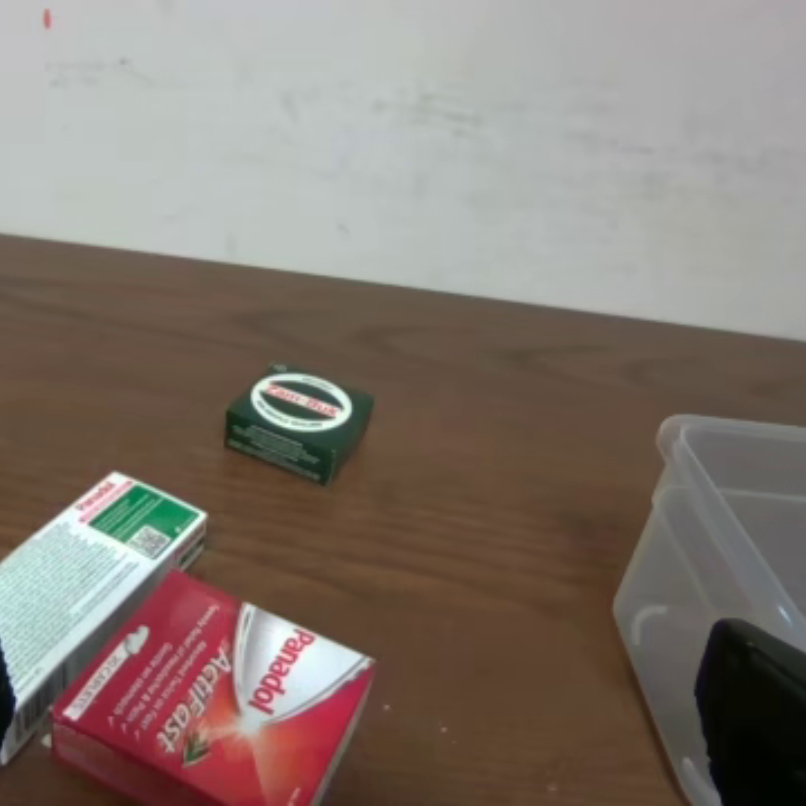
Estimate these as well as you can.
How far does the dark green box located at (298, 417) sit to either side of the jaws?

Best guess: 2.0 cm left.

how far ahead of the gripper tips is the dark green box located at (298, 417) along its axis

Something like 27.6 cm.

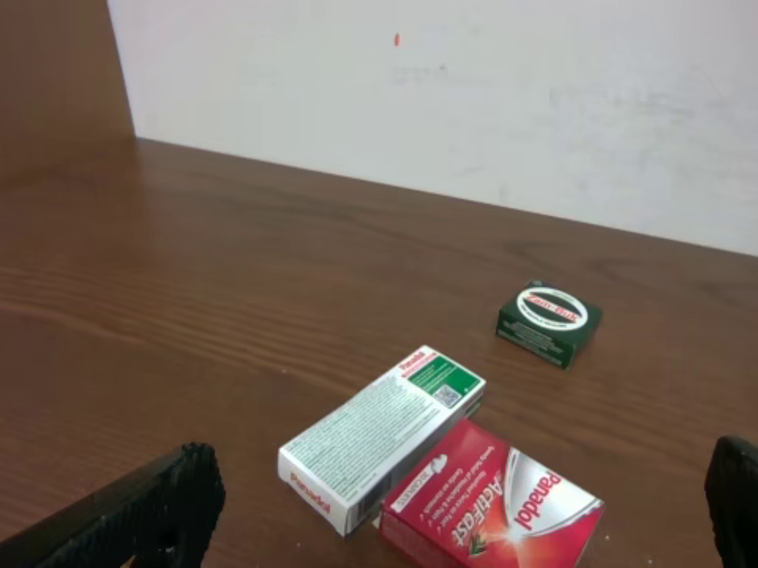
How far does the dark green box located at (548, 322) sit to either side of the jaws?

Best guess: 7.2 cm right.

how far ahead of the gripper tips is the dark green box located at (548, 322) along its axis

Something like 26.2 cm.

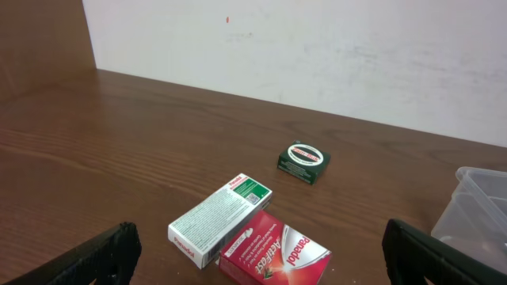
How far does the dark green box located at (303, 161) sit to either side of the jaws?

Best guess: 7.2 cm right.

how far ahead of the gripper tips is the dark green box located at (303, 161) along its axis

Something like 26.1 cm.

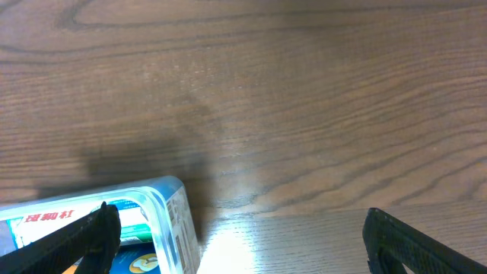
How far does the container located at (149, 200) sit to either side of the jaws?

Best guess: 6.9 cm left.

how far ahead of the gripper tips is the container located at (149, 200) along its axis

Something like 7.6 cm.

